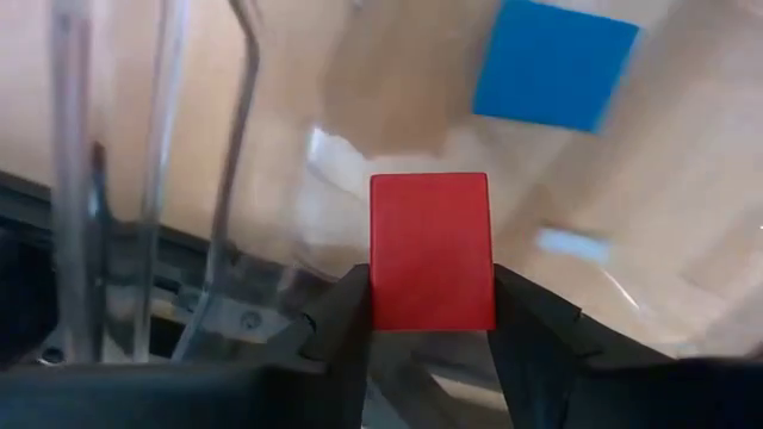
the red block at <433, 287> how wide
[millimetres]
28 millimetres
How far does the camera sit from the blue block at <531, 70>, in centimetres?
12.6 centimetres
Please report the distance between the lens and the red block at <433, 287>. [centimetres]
8.8 centimetres
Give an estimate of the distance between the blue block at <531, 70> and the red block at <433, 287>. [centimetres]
8.3 centimetres
